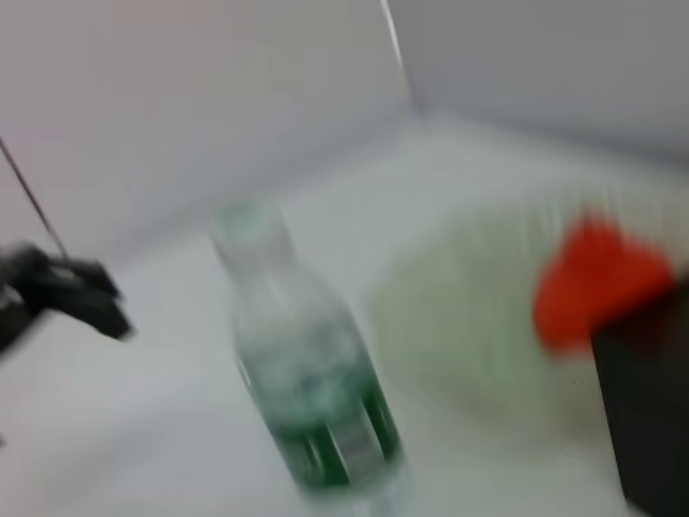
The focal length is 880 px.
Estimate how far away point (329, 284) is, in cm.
71.3
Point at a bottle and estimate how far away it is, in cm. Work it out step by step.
Pixel: (316, 381)
Endpoints: (241, 215), (356, 484)
Apparent size = √((356 - 241)² + (484 - 215)²) = 293 px
Actual size ≈ 13.8 cm
Depth = focal length · actual size / apparent size = 880 · 13.8 / 293 = 41.4 cm
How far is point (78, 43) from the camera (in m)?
0.794
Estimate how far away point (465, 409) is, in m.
0.519
